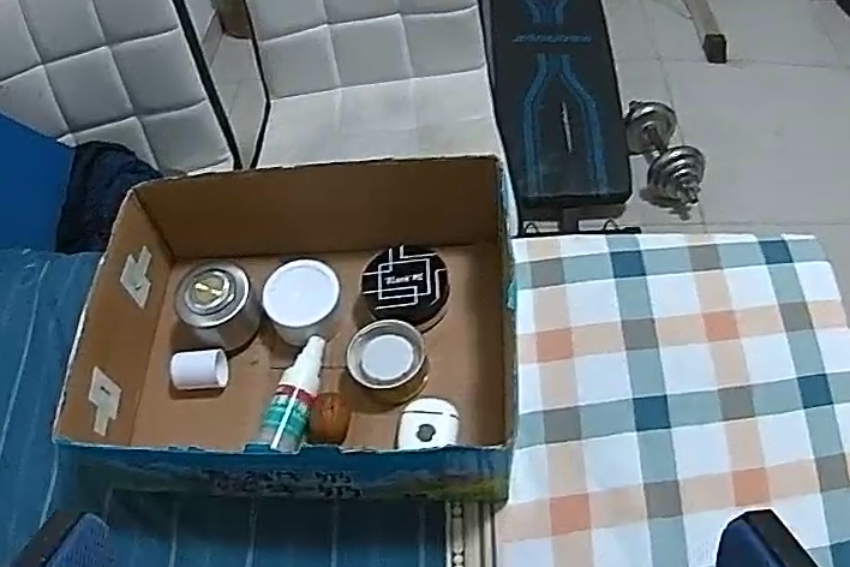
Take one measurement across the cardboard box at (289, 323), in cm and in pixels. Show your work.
Physical size ~ 35.8 cm
Endpoints: (82, 318), (514, 329)
Size in the image = sqrt((514 - 82)**2 + (329 - 318)**2) = 432 px
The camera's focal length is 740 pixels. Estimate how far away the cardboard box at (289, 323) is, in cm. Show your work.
Distance from the camera = focal length * physical size / size in the image = 740 * 35.8 / 432 = 61.3 cm
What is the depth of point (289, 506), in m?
0.556
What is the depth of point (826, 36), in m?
1.859
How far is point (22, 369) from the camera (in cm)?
65.2
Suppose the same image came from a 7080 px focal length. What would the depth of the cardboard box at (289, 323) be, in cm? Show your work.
Distance from the camera = focal length * physical size / size in the image = 7080 * 35.8 / 432 = 586.7 cm
